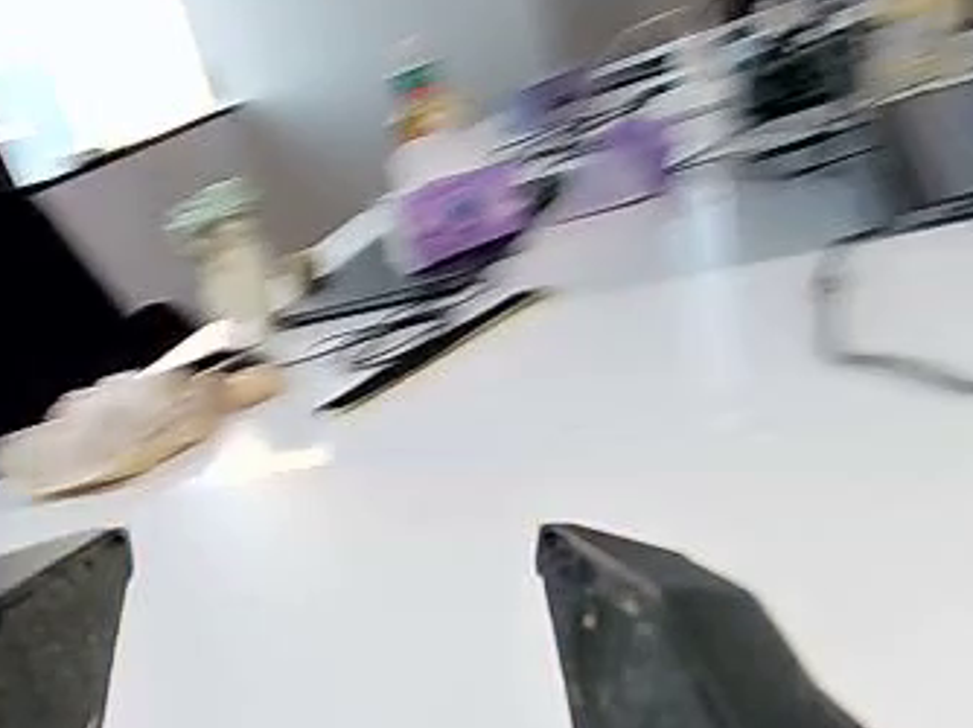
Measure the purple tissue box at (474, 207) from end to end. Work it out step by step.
Real size ≈ 12.3 cm
Edges: (397, 237), (519, 191)
Size in the image = √((519 − 397)² + (237 − 191)²) = 130 px
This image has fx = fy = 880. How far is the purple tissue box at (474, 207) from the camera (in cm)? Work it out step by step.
Depth = focal length × real size / size in the image = 880 × 12.3 / 130 = 83.3 cm
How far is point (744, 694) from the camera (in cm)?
6.3
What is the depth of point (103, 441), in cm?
71.2
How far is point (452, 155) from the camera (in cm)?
86.6
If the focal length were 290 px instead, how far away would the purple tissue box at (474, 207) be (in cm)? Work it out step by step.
Depth = focal length × real size / size in the image = 290 × 12.3 / 130 = 27.4 cm
